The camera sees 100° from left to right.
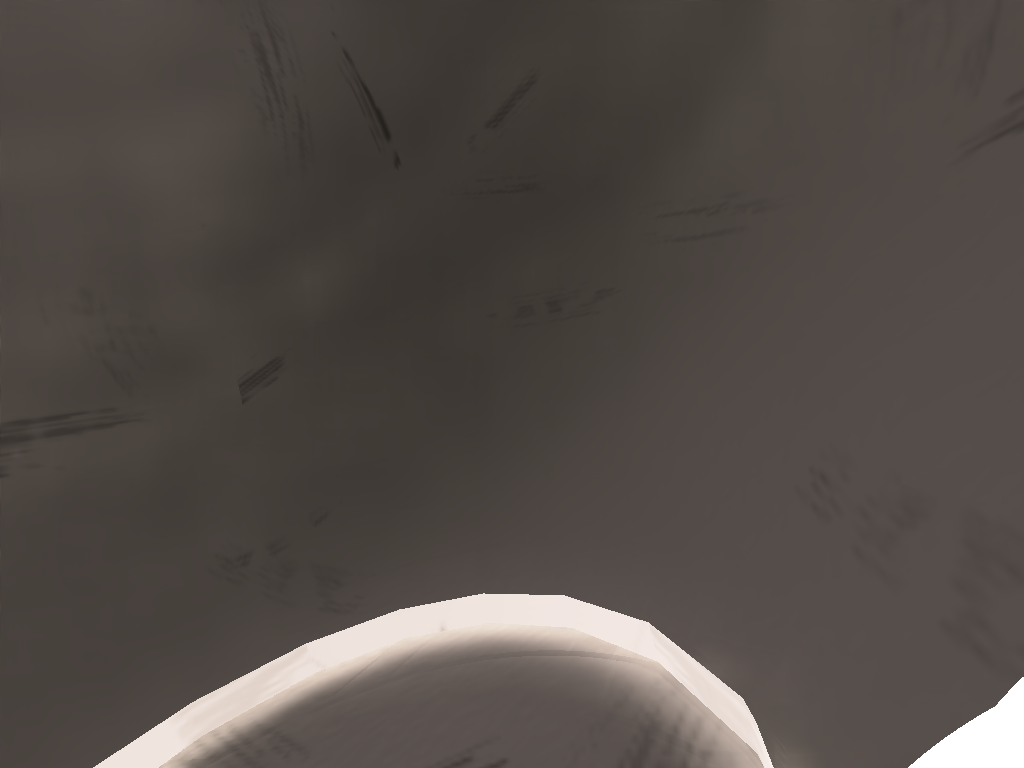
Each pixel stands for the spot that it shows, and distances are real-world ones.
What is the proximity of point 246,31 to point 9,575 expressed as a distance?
0.051 metres

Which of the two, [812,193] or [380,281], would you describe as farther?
[380,281]

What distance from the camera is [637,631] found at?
2.2cm

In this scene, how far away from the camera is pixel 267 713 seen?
25mm

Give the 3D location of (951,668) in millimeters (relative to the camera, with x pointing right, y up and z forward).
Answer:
(14, -9, 13)

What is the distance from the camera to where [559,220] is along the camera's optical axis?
46 millimetres

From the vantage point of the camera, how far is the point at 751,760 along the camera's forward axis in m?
0.015

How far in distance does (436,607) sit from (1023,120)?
4.0 cm

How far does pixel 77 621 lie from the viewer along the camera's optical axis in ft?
0.094

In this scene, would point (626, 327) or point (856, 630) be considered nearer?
point (856, 630)

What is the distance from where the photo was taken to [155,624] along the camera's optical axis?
0.030m

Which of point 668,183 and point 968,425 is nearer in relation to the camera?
point 968,425

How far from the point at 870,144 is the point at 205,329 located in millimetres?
58

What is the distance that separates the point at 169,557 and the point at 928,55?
5.9 centimetres

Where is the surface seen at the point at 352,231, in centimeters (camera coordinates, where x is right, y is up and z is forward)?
(-1.9, 1.8, 5.1)

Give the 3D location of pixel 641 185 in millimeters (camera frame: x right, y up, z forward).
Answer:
(12, 19, 40)

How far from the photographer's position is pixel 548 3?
40 mm

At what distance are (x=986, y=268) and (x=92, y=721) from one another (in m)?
0.051

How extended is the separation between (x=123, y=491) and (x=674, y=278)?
50 mm

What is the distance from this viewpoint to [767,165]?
0.031m

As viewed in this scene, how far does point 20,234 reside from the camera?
0.124 feet
